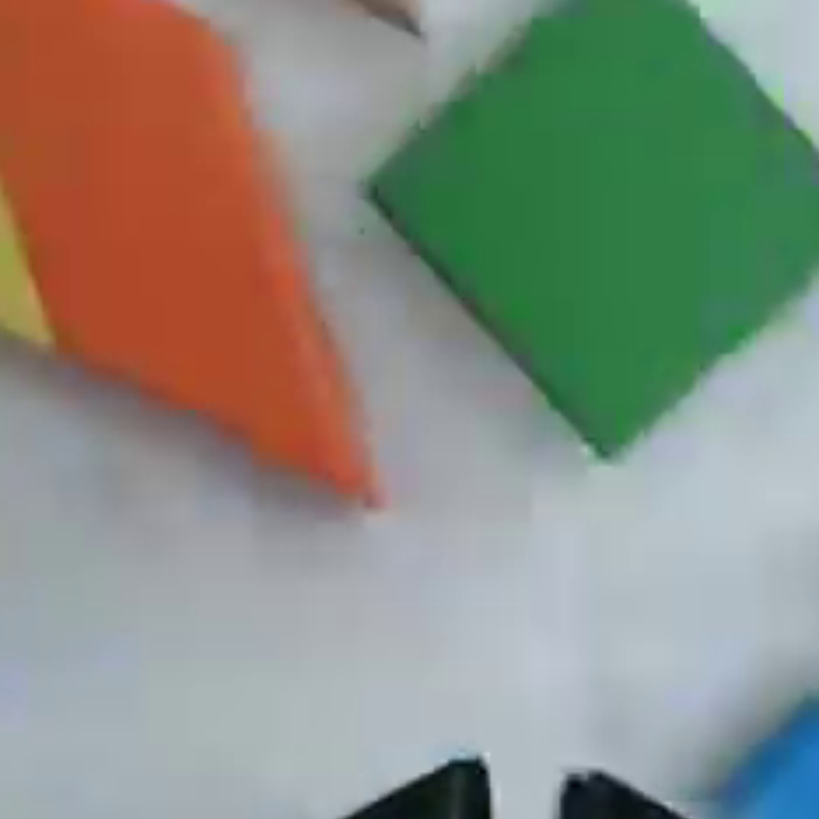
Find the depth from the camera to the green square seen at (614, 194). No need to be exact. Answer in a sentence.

The green square seen at (614, 194) sits 15 cm from the camera.

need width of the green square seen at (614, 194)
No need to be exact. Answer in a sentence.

From the image, the width of the green square seen at (614, 194) is estimated at 3 cm.

